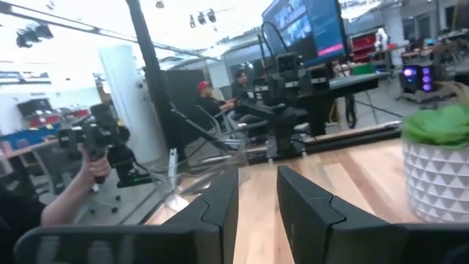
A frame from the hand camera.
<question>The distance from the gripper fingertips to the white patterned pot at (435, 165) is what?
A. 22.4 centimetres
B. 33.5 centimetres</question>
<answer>B.</answer>
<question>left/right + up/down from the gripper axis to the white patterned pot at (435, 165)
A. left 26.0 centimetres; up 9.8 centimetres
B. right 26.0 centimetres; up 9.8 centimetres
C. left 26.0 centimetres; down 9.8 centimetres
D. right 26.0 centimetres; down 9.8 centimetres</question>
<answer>D.</answer>
